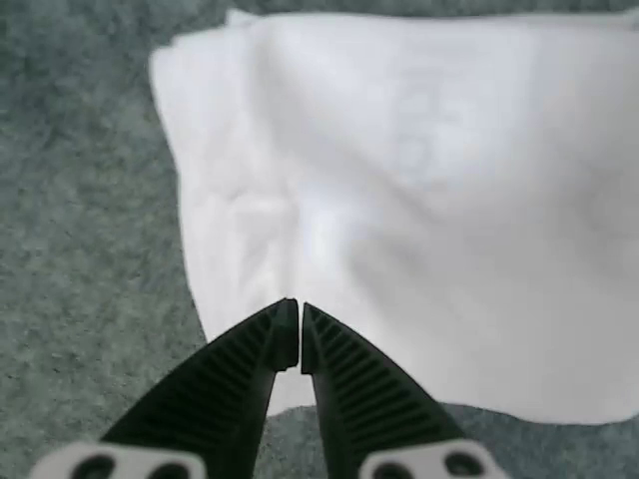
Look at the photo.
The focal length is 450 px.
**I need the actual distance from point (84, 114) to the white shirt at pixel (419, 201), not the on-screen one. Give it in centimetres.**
11.7 cm

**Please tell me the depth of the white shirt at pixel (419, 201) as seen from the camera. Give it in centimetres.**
16.0 cm

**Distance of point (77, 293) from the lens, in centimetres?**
17.5 cm

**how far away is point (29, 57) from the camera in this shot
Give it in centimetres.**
14.2 cm

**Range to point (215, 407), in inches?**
3.5 in

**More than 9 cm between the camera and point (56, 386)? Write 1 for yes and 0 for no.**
1

